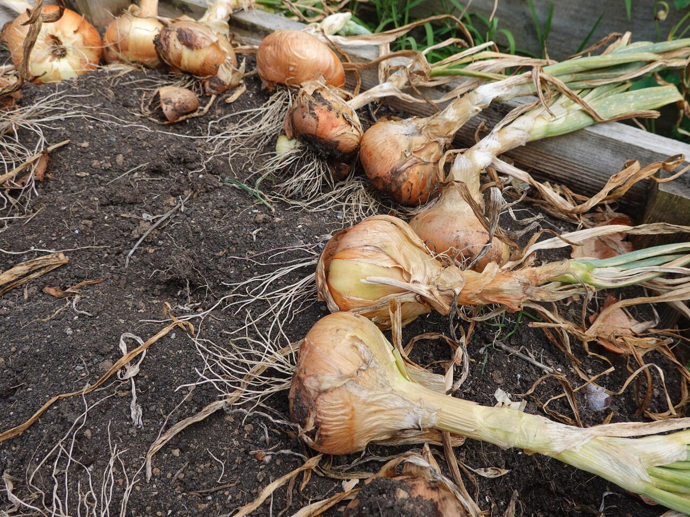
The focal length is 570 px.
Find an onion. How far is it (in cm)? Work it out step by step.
Location: (532, 125)
Endpoints: (422, 239), (673, 86)
Size in pixels = sqrt((673 - 422)^2 + (239 - 86)^2) = 294 px
True size ≈ 27.5 cm
Depth = focal length * true size / size in pixels = 570 * 27.5 / 294 = 53.3 cm
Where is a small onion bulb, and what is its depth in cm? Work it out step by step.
Location: (324, 123)
Endpoints: (297, 96), (355, 154)
Size in pixels = sqrt((355 - 297)^2 + (154 - 96)^2) = 82 px
True size ≈ 7.9 cm
Depth = focal length * true size / size in pixels = 570 * 7.9 / 82 = 54.9 cm
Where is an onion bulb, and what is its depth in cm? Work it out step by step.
Location: (457, 231)
Endpoints: (425, 209), (503, 263)
Size in pixels = sqrt((503 - 425)^2 + (263 - 209)^2) = 95 px
True size ≈ 8.1 cm
Depth = focal length * true size / size in pixels = 570 * 8.1 / 95 = 48.6 cm
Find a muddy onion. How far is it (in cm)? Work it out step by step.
Location: (415, 275)
Endpoints: (318, 264), (566, 294)
Size in pixels = sqrt((566 - 318)^2 + (294 - 264)^2) = 250 px
True size ≈ 19.1 cm
Depth = focal length * true size / size in pixels = 570 * 19.1 / 250 = 43.5 cm
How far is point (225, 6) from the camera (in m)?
0.677
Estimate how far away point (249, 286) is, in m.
0.471
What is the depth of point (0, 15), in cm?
64.9
